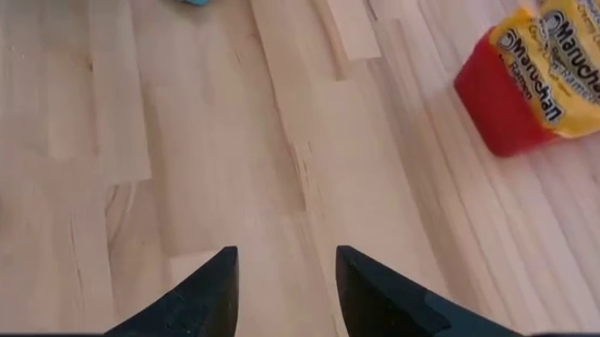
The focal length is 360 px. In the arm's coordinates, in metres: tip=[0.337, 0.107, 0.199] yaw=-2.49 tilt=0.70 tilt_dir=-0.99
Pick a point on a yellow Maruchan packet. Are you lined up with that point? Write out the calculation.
Yellow Maruchan packet: at (567, 112)
Going straight down, the gripper lands at: (255, 301)
Error right in the picture ≈ 0.258 m
Error up in the picture ≈ 0.149 m
Picture right, in the arm's axes = (cos(yaw), sin(yaw)) = (cos(-2.49), sin(-2.49)) = (-0.795, -0.606)
Picture up, in the arm's axes = (-sin(yaw), cos(yaw)) = (0.606, -0.795)
Move = error right · picture right + error up · picture up = 0.258 · (-0.795, -0.606) + 0.149 · (0.606, -0.795) = (-0.115, -0.275) m
New position = tip + move = (0.337, 0.107) + (-0.115, -0.275) = (0.222, -0.168) m
Distance to move = √((-0.115)² + (-0.275)²) = 0.298 m
Lined up (within 0.02 m)? 0.298 ≥ 0.02, so no
